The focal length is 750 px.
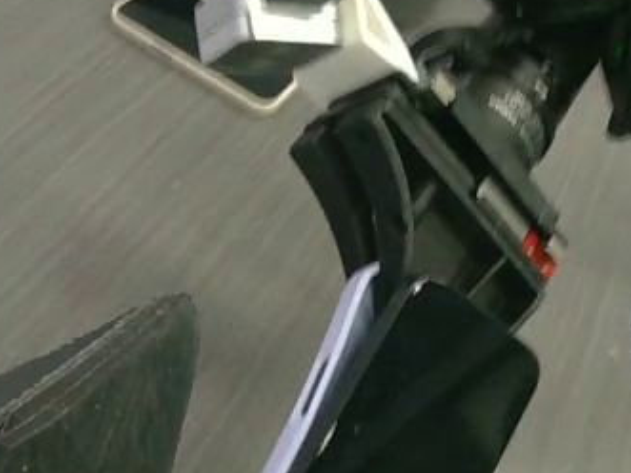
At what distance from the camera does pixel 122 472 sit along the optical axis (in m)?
0.118

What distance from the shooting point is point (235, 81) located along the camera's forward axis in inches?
23.76

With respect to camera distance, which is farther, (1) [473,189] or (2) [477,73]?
(2) [477,73]

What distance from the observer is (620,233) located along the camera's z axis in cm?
61.3

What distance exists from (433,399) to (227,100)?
1.316ft

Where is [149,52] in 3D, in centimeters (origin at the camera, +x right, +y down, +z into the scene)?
(-12.8, -14.4, 60.9)

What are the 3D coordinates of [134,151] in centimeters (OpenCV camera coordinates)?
(-12.5, -6.0, 55.1)

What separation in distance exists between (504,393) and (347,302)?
6.4cm

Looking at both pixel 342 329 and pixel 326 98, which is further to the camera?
pixel 326 98

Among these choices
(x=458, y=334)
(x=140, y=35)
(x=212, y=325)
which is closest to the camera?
(x=458, y=334)

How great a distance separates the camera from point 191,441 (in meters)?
0.447

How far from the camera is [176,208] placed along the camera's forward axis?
532 mm

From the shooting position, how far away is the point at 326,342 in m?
0.261

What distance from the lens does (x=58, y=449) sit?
0.098 meters

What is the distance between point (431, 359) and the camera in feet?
0.813

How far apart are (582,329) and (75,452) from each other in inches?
19.87

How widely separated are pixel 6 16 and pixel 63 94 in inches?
3.43

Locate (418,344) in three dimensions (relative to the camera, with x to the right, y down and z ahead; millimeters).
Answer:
(34, 36, 246)

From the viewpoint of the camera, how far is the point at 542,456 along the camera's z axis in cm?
48.4

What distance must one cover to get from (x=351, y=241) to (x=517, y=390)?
0.082 m

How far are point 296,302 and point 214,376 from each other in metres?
0.075

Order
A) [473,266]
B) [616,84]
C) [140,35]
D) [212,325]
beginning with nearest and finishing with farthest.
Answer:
[473,266], [616,84], [212,325], [140,35]

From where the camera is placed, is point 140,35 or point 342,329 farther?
point 140,35
